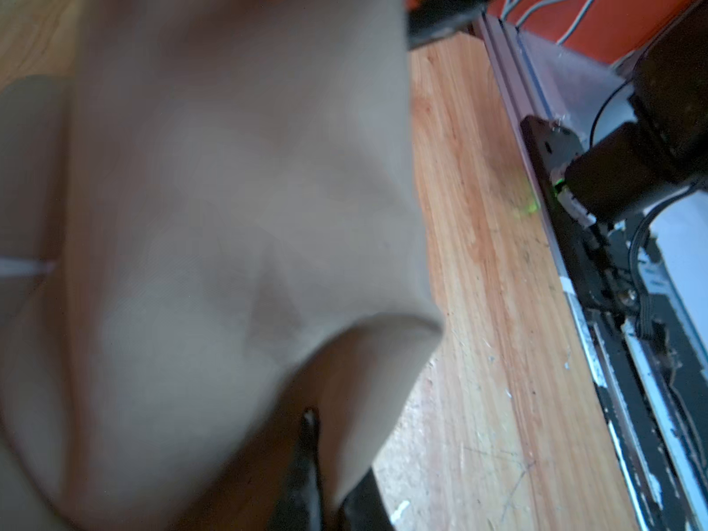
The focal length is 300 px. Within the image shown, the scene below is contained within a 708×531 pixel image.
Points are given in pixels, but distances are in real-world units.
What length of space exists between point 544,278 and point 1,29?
1.283ft

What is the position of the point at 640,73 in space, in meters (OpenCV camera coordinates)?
(0.198, -0.125, 0.216)

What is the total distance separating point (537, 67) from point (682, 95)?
244mm

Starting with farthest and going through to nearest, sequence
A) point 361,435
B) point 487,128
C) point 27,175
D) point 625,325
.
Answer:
point 487,128 → point 625,325 → point 27,175 → point 361,435

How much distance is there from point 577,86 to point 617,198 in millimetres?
257

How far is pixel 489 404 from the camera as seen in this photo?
177 mm

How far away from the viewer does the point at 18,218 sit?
4.74 inches

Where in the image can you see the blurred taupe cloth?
(228, 183)

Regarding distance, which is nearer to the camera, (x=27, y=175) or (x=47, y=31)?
(x=27, y=175)

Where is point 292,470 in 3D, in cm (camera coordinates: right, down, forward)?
(-1.5, 4.5, 7.1)

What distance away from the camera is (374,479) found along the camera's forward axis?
71mm

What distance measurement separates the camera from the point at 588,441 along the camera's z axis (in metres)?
0.19

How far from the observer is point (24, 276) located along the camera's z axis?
0.11m

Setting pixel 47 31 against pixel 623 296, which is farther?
pixel 623 296

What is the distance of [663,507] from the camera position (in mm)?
192

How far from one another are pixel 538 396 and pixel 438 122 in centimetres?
21.5

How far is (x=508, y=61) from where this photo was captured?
14.84 inches

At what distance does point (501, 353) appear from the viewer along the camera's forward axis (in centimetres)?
19.4
